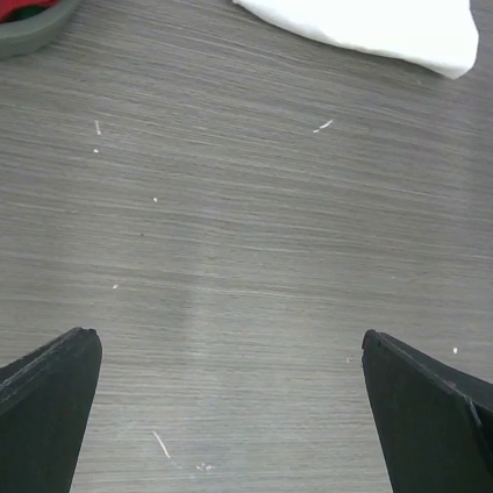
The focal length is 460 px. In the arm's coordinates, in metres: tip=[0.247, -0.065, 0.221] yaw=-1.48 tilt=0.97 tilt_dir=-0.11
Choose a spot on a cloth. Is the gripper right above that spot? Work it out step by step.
Cloth: at (431, 34)
Going straight down, the gripper lands at: (154, 322)
Offset right in the picture ≈ 0.224 m
Offset up in the picture ≈ 0.244 m
Picture right, in the arm's axes = (cos(yaw), sin(yaw)) = (cos(-1.48), sin(-1.48)) = (0.091, -0.996)
Picture up, in the arm's axes = (-sin(yaw), cos(yaw)) = (0.996, 0.091)
Move = offset right × picture right + offset up × picture up = 0.224 × (0.091, -0.996) + 0.244 × (0.996, 0.091) = (0.263, -0.201) m
Goal = tip + move = (0.247, -0.065) + (0.263, -0.201) = (0.510, -0.266) m
Length of the move = √(0.263² + (-0.201)²) = 0.331 m
Lined up (within 0.02 m)? 0.331 ≥ 0.02, so no
